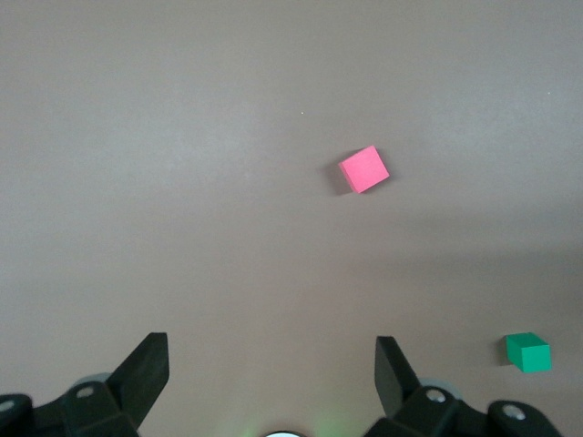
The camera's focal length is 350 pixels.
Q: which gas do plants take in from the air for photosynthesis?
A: carbon dioxide
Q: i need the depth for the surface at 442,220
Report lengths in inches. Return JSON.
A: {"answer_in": 25.7}
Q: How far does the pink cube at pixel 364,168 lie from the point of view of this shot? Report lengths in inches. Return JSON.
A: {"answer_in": 23.1}
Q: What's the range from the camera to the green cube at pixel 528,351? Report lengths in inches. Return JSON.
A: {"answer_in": 24.9}
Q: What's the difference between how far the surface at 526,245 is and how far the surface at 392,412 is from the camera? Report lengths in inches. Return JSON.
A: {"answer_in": 22.2}
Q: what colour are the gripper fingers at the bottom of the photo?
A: black
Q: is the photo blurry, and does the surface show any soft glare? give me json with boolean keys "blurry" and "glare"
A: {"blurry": false, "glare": true}
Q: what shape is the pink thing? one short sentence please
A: it's shaped like a cube.
